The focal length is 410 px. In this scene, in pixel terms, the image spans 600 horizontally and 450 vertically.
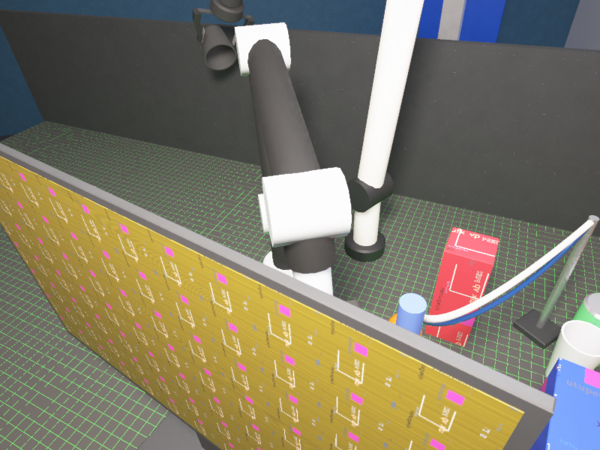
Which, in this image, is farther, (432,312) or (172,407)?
(432,312)

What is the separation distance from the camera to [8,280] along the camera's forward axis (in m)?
0.927

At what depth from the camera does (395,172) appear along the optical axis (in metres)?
1.093

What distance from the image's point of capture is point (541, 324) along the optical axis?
74.1 cm

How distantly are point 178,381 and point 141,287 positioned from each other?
153 mm

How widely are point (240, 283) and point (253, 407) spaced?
16.6 centimetres

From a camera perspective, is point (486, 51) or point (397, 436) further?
point (486, 51)

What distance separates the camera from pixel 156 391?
0.539 meters

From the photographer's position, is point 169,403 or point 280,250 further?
point 280,250

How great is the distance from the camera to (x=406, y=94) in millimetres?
961

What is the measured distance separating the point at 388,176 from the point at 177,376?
0.573 m

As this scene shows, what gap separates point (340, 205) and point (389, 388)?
0.233 metres

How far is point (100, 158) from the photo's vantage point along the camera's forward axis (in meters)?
1.373

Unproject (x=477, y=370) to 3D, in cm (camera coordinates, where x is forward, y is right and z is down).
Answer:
(18.1, 7.9, 6.4)

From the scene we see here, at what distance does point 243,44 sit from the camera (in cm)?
67.2

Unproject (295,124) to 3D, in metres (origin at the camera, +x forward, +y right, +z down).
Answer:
(0.521, -0.005, -0.129)

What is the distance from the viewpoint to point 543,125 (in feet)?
2.866
